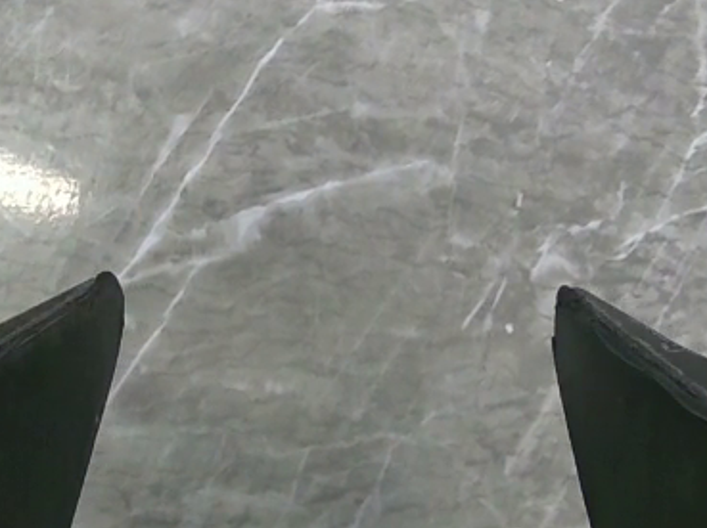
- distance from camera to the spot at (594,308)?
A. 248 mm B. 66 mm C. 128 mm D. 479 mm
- C
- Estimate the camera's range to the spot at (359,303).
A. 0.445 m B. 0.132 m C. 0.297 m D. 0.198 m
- C
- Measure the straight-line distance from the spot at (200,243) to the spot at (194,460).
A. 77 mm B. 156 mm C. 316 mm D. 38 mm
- A
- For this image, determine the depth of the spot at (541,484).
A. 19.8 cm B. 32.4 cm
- B
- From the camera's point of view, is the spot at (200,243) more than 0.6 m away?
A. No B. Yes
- A
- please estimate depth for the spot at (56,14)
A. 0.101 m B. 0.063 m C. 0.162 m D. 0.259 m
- D
